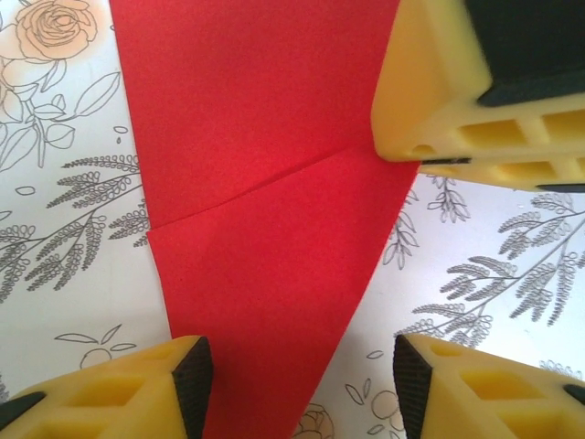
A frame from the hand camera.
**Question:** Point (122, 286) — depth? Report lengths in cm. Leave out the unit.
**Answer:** 11

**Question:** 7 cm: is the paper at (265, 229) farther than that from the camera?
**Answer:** Yes

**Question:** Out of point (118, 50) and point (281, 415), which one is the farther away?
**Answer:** point (118, 50)

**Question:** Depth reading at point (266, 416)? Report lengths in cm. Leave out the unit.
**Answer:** 10

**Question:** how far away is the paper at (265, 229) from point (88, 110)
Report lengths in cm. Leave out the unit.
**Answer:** 7

